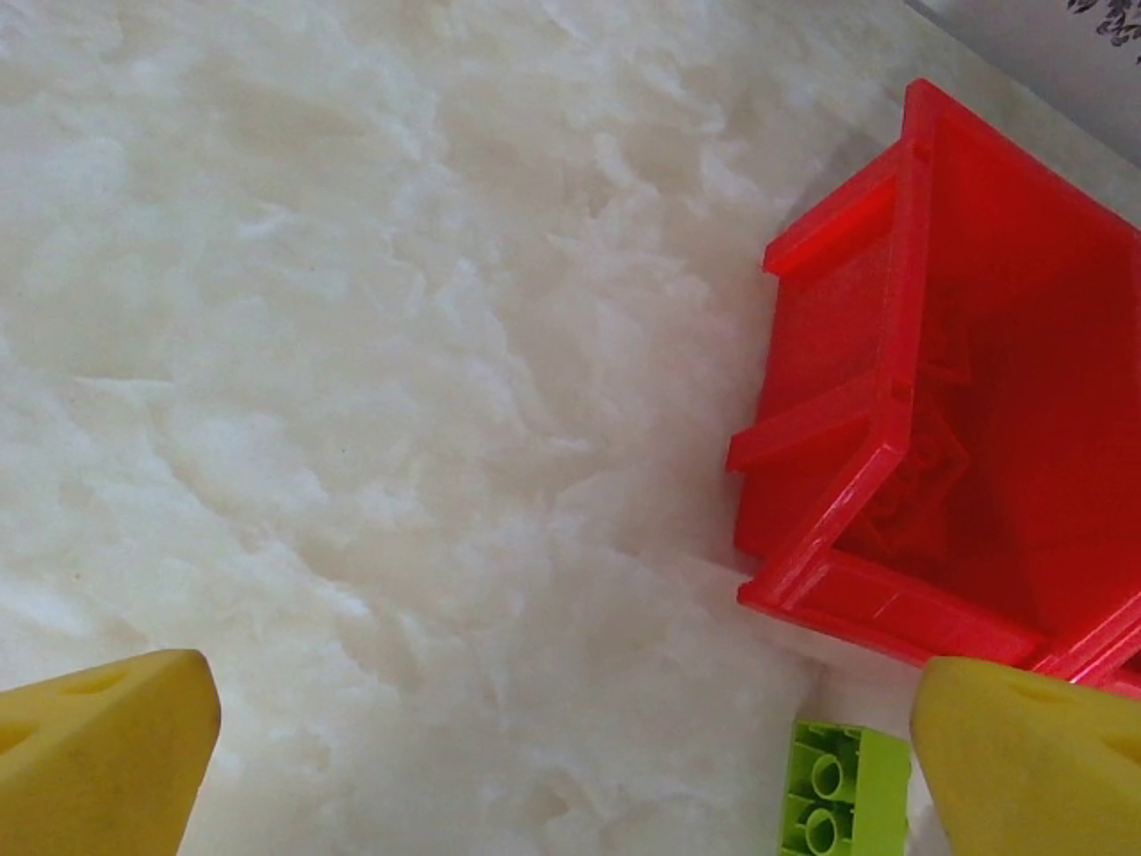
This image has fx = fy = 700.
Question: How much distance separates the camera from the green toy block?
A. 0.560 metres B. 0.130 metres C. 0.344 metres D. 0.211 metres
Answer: D

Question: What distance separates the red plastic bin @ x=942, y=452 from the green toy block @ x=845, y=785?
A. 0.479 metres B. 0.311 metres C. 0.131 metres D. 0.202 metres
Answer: C

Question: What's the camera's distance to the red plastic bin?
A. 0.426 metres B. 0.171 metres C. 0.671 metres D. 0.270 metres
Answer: D

